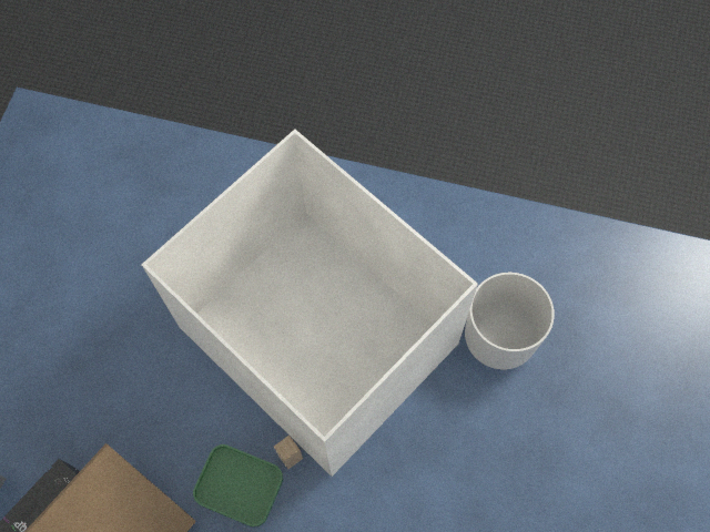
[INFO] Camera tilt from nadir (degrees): 22
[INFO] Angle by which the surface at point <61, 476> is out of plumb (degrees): 90
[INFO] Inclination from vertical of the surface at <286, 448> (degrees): 89
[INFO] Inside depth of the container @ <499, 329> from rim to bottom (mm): 76
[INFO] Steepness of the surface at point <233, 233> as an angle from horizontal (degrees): 90
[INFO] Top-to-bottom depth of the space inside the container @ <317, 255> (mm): 184
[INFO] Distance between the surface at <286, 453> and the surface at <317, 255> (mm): 247
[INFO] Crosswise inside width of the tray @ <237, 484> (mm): 63
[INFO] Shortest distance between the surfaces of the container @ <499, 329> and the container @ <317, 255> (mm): 6
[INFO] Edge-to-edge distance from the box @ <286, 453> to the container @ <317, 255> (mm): 5
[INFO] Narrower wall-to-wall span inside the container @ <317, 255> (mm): 198
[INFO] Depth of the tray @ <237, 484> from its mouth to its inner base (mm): 8
